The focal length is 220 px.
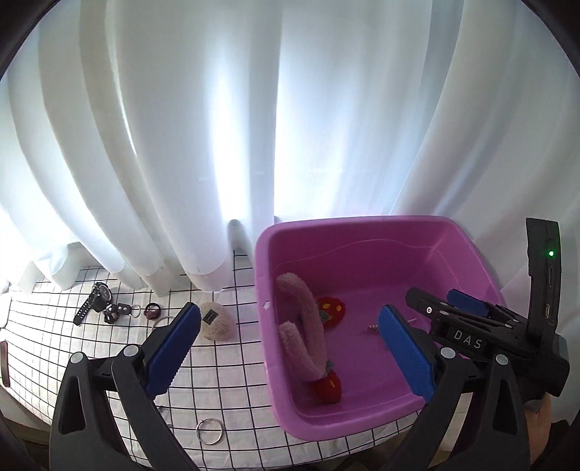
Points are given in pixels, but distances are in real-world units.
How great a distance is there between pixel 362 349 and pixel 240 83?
434 millimetres

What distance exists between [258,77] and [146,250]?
30.4 centimetres

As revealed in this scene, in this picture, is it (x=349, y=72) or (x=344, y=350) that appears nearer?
(x=349, y=72)

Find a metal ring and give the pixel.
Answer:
(209, 430)

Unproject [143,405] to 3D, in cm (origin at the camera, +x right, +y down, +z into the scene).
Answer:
(-4.1, 4.5, 3.9)

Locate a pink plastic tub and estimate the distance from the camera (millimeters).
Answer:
(446, 239), 336 millimeters

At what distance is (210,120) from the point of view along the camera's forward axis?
8.89 inches

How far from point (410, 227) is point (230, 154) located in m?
0.297

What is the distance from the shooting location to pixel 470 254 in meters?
0.286

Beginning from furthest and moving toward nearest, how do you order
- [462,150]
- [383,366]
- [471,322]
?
[383,366]
[462,150]
[471,322]

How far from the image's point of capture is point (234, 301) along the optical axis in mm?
403

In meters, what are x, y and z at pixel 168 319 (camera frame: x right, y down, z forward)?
(-0.231, 0.146, 0.363)

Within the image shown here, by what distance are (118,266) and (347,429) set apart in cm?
44.1

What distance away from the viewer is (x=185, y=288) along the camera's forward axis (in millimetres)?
407

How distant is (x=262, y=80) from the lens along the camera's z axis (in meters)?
0.179

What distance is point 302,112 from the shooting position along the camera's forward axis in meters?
0.245

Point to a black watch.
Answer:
[92, 301]

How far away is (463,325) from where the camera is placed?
0.108 m

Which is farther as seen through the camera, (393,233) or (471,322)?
(393,233)

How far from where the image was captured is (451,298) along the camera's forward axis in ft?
0.665

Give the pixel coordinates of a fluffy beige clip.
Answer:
(216, 321)

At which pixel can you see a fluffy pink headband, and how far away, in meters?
(308,326), 0.349 meters
